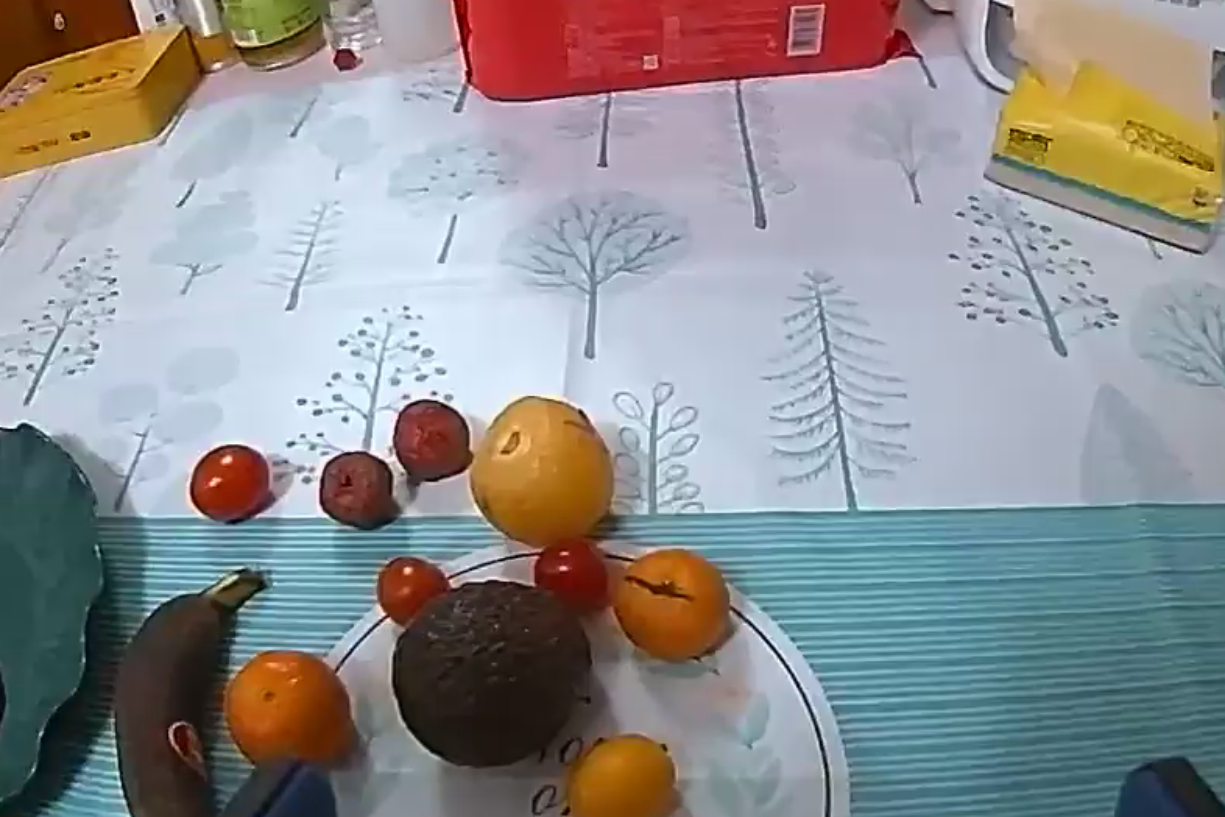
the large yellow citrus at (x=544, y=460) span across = 5 centimeters
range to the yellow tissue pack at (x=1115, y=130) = 46 centimeters
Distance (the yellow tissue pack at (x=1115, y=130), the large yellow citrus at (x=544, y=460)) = 35 centimeters
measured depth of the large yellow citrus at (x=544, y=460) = 34 centimeters
